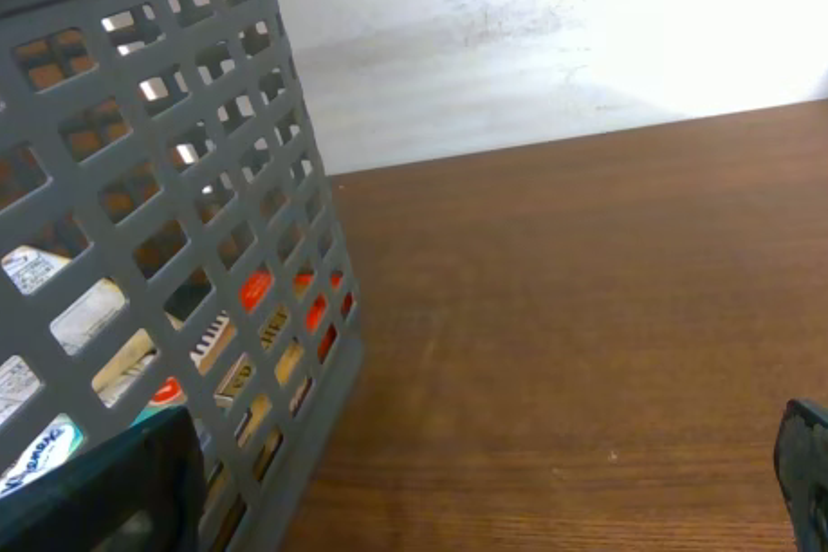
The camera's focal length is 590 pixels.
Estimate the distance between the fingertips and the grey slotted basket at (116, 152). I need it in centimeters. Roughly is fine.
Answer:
Around 17 cm to the grey slotted basket.
